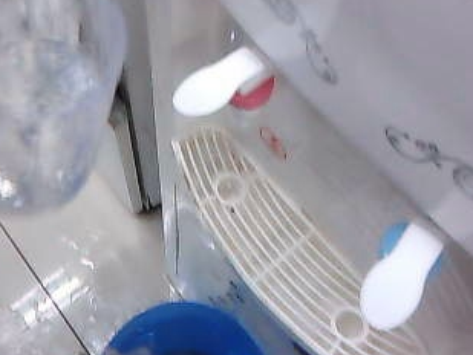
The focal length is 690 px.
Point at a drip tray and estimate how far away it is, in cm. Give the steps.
Location: (271, 241)
Opposite edges: (262, 300), (326, 242)
Apparent span = √((326 − 262)² + (300 − 242)²) = 86 px
Physical span ≈ 6.1 cm
Distance = focal length × physical span / apparent span = 690 × 6.1 / 86 = 48.9 cm
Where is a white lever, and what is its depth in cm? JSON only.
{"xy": [394, 285], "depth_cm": 26.5}
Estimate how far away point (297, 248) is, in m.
0.493
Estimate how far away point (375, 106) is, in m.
0.250
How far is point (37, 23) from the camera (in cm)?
26.9
